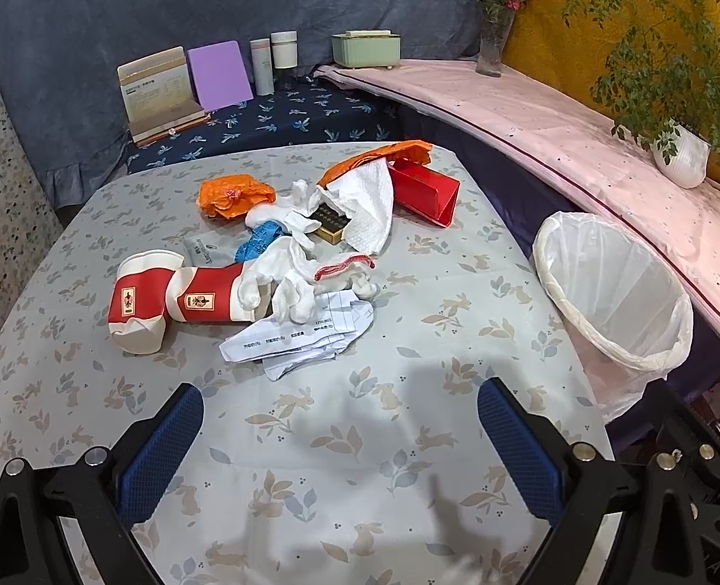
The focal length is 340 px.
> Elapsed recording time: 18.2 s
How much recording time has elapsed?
18.2 seconds
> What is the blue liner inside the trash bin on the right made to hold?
The liner is white, not blue.
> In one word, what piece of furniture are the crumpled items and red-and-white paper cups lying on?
Table
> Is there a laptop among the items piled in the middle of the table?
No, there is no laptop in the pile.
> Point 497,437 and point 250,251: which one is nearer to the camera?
Point 497,437 is nearer.
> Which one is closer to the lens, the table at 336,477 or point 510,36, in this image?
The table at 336,477 is in front.
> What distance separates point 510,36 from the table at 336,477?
Roughly 144.8 cm.
